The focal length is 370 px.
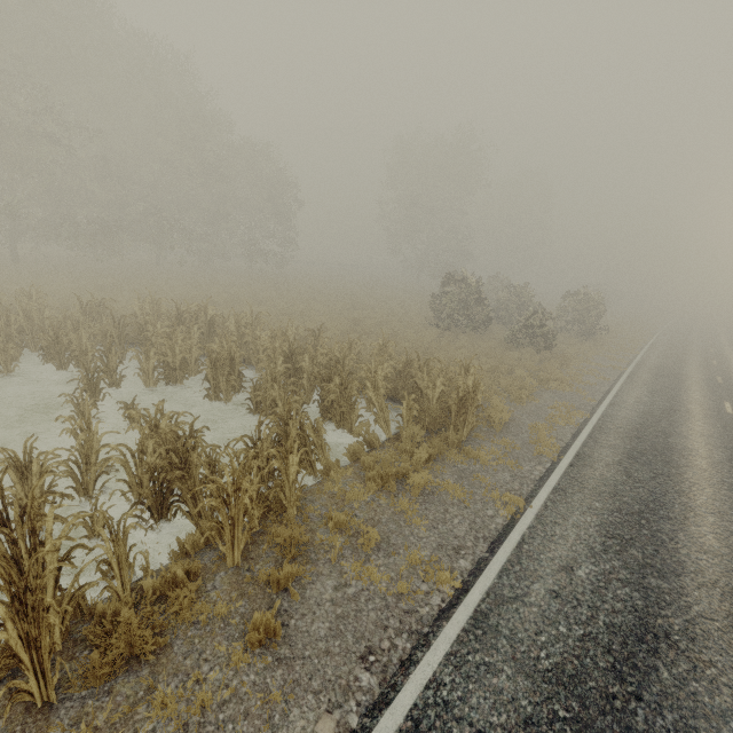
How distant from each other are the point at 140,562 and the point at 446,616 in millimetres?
4885

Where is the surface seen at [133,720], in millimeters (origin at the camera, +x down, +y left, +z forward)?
(3423, 2251, 3539)

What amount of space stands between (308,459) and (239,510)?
9.84ft

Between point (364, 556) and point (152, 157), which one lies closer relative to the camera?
point (364, 556)

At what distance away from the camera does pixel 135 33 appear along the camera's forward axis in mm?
24828

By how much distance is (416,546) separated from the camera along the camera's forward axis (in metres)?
6.06

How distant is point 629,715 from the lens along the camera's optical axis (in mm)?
3896

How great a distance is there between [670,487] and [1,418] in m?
16.2

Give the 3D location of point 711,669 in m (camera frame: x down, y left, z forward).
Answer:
(3.68, -4.20, 4.46)

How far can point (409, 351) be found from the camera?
16.8 meters

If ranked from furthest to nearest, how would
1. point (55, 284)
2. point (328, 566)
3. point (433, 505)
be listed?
point (55, 284) → point (433, 505) → point (328, 566)

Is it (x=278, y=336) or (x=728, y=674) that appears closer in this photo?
(x=728, y=674)

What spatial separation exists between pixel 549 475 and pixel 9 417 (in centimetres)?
1332

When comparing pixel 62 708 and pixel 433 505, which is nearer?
pixel 62 708

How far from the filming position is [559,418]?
39.4 ft

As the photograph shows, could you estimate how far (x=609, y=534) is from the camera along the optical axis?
6617 millimetres

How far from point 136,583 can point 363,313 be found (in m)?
20.8

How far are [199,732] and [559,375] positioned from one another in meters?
15.9

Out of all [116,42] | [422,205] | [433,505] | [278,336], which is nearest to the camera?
[433,505]

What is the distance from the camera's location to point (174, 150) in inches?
1080

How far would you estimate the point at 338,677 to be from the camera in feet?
13.5

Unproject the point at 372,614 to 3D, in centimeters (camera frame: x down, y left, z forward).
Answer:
(329, -8, 486)
